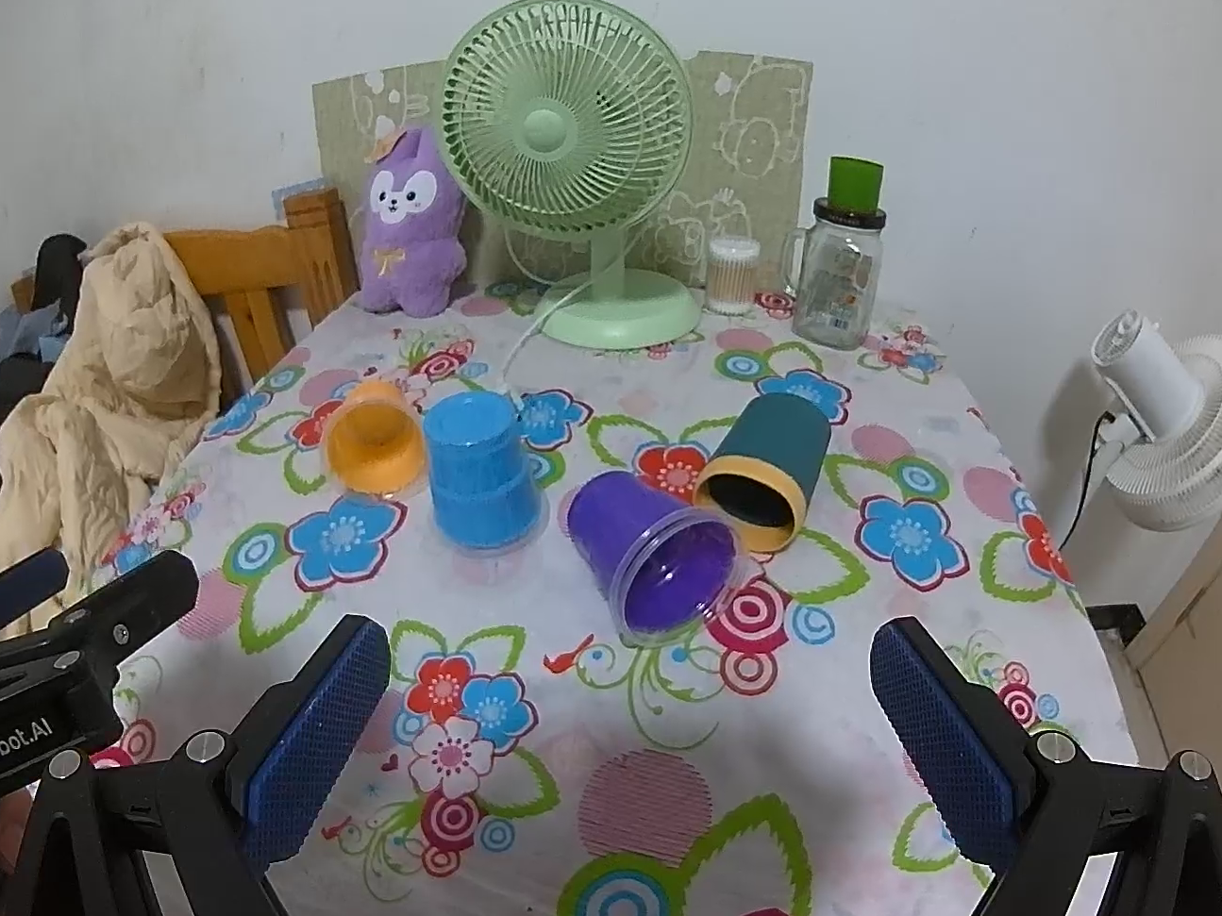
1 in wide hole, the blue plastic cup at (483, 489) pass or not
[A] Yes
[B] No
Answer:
[B] No
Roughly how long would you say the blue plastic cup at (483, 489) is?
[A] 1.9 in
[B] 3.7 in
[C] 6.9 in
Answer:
[B] 3.7 in
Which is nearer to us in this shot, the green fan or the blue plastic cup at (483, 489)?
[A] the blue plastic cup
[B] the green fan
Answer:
[A] the blue plastic cup
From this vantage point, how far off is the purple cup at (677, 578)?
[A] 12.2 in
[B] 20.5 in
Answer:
[A] 12.2 in
